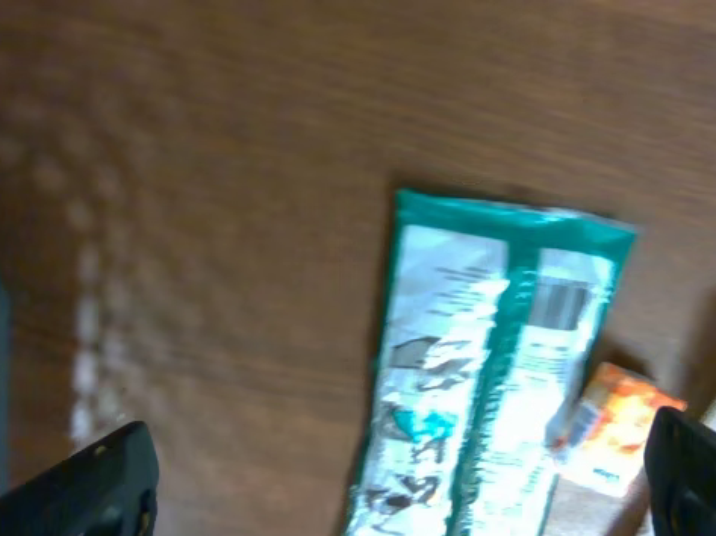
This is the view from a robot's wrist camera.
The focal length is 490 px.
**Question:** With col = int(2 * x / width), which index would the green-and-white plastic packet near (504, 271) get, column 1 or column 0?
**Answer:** column 1

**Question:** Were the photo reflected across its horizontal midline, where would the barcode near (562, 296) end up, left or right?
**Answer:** right

